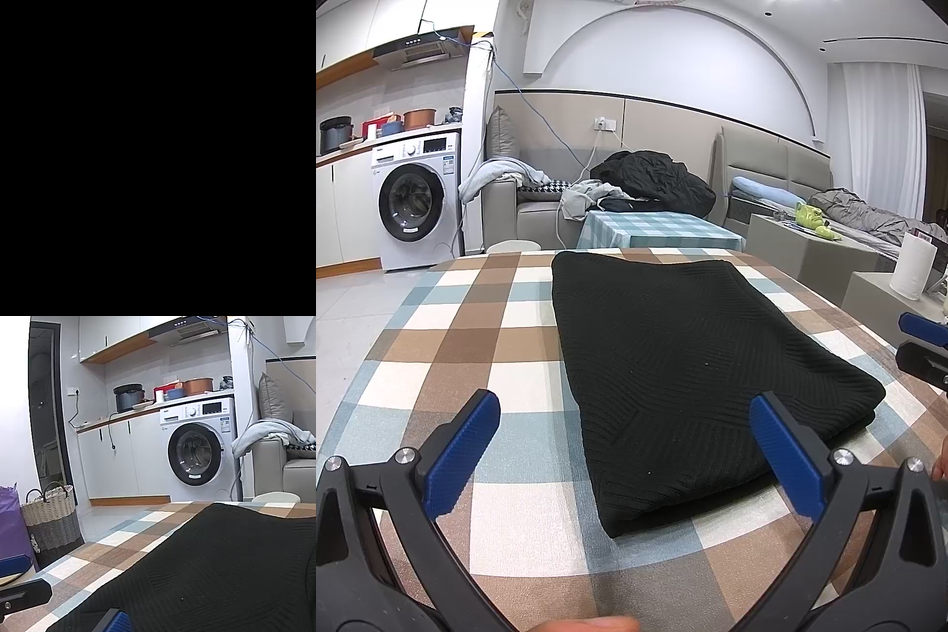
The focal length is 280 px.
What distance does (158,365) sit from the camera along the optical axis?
3052 mm

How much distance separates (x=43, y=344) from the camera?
3.175 meters

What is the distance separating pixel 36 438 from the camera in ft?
11.438

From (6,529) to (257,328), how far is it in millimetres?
2591

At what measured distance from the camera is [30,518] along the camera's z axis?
5.250ft

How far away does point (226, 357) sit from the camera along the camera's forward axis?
257.1 centimetres

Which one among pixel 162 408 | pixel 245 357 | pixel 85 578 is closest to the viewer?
pixel 85 578

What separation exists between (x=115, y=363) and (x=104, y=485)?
1.582 metres

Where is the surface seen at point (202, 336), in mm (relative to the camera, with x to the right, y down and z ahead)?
(361, -1490, 2653)

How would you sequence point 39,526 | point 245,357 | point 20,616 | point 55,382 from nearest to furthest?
point 20,616 < point 39,526 < point 245,357 < point 55,382

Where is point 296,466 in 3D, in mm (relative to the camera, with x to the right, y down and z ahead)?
(902, -77, 1653)

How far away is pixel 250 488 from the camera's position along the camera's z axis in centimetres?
197.5

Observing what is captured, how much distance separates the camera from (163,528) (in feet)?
1.892

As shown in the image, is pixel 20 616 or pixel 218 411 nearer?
pixel 20 616

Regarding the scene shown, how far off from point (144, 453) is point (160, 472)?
0.827 feet

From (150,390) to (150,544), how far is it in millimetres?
2857

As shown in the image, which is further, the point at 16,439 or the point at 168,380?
the point at 168,380

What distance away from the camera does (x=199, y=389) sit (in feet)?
7.972

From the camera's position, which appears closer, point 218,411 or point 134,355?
point 218,411

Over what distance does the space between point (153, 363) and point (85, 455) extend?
1313 mm

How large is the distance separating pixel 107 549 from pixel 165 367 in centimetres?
282.7

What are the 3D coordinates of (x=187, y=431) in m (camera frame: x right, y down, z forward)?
(0.229, -0.359, 2.270)

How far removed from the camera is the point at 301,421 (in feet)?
7.250
